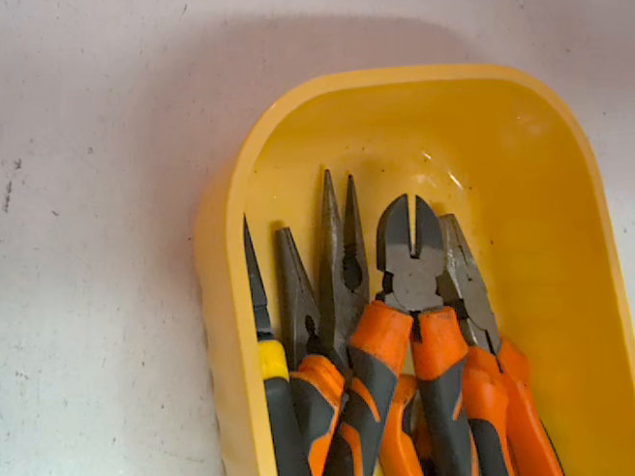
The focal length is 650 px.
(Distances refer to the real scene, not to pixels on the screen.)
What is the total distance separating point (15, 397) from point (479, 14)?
0.883 feet

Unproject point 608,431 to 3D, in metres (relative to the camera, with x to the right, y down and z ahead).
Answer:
(0.115, 0.072, 0.286)

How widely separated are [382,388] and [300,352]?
0.114 ft

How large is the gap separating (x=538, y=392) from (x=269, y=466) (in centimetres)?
15.8

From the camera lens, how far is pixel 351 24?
293 millimetres

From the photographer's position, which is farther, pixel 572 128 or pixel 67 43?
pixel 572 128

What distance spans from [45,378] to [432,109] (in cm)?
17.3

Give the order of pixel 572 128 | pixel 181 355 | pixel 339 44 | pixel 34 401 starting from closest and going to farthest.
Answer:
pixel 34 401, pixel 181 355, pixel 572 128, pixel 339 44

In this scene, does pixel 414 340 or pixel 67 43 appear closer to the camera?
pixel 67 43

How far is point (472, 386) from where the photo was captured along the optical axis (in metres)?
0.277

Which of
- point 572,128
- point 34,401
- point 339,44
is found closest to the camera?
point 34,401

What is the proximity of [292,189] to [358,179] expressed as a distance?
3.3 centimetres

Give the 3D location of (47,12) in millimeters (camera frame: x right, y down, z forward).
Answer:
(-100, -79, 225)

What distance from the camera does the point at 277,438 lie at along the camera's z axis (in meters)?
0.220

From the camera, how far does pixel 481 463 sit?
0.273 metres

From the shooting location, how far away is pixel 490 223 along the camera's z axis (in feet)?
1.031

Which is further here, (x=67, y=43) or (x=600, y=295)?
(x=600, y=295)

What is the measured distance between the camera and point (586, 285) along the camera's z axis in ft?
0.934

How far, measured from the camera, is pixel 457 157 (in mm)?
307

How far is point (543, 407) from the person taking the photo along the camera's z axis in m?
0.306

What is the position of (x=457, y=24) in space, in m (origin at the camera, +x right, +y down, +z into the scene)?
(0.068, -0.101, 0.325)

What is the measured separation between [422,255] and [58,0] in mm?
166

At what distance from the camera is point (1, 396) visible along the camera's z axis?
0.697ft
